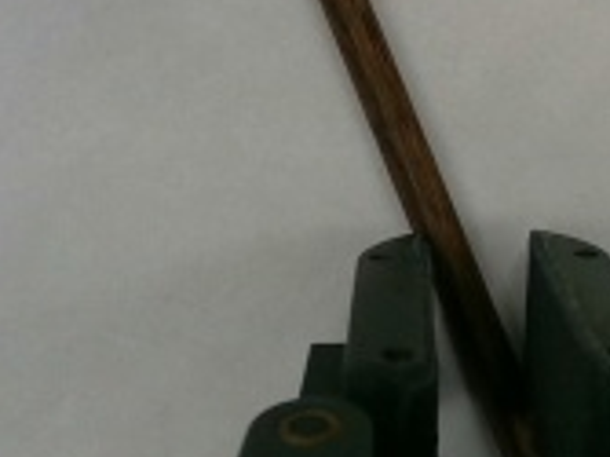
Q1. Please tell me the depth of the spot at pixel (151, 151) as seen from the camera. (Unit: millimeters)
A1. About 115 mm

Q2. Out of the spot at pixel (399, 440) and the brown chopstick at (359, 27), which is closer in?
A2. The spot at pixel (399, 440)

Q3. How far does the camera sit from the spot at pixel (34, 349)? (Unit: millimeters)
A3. About 118 mm

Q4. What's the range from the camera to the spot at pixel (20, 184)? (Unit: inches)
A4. About 4.6 in

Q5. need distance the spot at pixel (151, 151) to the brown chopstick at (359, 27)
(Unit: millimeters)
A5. About 34 mm

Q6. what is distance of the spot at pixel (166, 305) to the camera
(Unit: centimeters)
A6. About 11.6 cm

